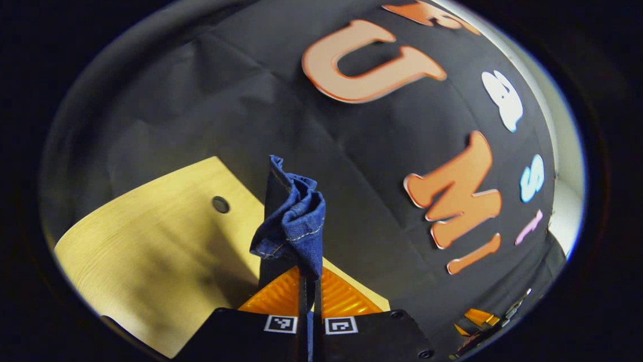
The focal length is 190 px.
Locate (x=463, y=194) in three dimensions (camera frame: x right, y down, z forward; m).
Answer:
(0.433, 0.038, 0.429)

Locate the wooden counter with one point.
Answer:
[147, 247]

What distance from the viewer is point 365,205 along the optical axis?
51.9 cm

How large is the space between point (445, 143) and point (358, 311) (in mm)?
485

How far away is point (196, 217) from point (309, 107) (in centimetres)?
42.0

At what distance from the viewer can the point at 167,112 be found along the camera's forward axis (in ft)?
1.22

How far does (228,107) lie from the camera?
1.454 feet

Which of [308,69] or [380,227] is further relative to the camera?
[380,227]

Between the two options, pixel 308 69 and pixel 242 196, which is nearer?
pixel 308 69

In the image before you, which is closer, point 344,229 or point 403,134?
point 403,134

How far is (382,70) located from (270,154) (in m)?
0.40

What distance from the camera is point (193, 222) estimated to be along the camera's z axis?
0.33 metres

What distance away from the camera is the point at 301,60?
0.38 meters

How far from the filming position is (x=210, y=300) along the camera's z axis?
226 mm

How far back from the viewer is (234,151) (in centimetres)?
52.4

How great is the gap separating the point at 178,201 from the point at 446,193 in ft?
2.34

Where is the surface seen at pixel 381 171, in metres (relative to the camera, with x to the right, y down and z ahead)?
(0.158, -0.029, 0.463)

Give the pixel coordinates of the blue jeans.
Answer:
(292,219)

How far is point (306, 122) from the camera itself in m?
0.46
